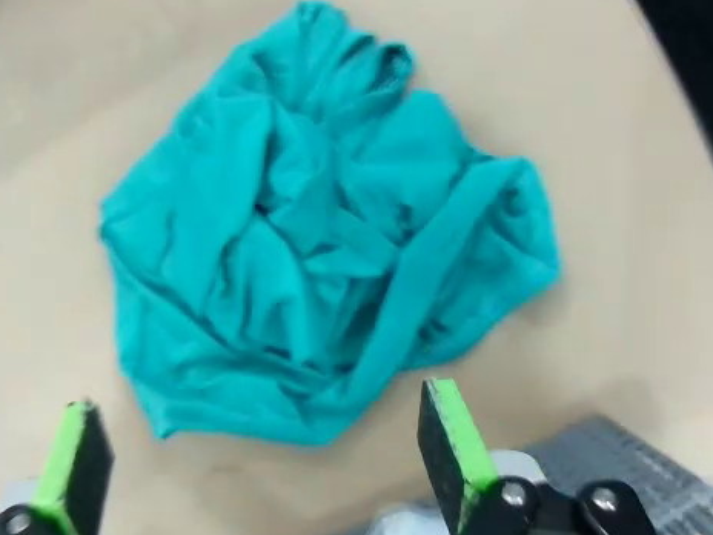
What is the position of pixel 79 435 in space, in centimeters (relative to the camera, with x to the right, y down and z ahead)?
(-6.2, 3.7, 11.0)

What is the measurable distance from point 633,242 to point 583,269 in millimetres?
37

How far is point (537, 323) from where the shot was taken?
0.305m

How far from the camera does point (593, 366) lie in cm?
30.6

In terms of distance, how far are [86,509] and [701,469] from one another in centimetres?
36.9

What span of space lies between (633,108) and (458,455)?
0.889ft

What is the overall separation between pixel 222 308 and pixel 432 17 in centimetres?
19.7

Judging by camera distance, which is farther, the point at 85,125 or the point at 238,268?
the point at 85,125

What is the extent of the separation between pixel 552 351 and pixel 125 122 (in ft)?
0.921

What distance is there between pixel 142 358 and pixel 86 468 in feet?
0.667

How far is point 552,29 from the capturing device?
0.291 meters

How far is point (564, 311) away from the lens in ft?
0.997

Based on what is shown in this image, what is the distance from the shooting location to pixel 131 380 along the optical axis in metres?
0.299

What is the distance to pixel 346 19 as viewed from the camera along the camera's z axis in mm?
276

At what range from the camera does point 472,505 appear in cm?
9.8

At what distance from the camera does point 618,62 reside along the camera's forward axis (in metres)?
0.292

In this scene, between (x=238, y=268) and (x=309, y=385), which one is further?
(x=309, y=385)

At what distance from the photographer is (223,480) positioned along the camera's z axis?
316mm

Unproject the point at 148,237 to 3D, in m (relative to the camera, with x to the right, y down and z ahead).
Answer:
(-0.111, -0.016, 0.284)

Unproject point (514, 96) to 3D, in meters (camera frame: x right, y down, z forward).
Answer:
(0.088, -0.096, 0.295)

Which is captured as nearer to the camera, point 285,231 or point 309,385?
point 285,231
